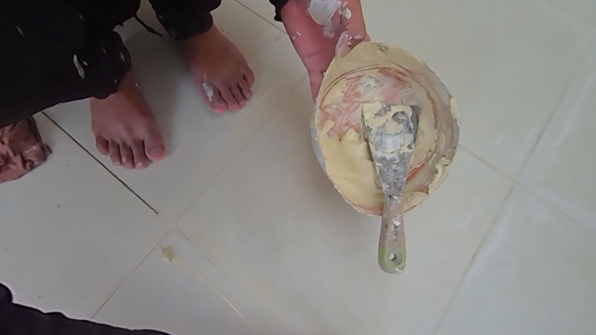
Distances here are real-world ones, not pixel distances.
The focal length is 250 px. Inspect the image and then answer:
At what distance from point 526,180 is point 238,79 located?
528 millimetres

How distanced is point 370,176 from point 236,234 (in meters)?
0.232

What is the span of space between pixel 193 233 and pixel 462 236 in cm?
42.7

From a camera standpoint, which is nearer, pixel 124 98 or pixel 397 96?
pixel 397 96

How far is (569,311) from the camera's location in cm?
35.9

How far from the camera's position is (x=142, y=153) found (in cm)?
41.5

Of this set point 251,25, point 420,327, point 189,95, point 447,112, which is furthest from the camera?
point 251,25

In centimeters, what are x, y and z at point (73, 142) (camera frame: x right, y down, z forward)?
(-39.3, -4.4, 44.0)

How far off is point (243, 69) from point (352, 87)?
0.229 meters

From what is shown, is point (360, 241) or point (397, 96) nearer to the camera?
point (397, 96)

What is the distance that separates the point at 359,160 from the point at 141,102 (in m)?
0.368

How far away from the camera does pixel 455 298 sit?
38.8cm

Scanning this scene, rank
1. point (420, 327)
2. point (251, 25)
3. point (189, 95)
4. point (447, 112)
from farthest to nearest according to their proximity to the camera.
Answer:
point (251, 25), point (189, 95), point (420, 327), point (447, 112)

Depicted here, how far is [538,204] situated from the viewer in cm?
41.9

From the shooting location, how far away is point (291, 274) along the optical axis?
388 millimetres

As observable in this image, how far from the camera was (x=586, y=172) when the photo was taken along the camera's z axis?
1.514 ft

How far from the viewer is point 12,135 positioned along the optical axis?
40.3 centimetres

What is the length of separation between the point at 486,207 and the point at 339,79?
12.66 inches

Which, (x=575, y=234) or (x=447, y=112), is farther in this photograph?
(x=575, y=234)

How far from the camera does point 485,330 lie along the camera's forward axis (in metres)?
0.370

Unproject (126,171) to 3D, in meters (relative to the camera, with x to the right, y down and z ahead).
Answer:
(-0.284, 0.006, 0.417)

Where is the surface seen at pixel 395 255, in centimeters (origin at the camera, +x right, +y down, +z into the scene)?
(11.4, 10.3, 29.4)

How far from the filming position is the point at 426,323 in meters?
0.382
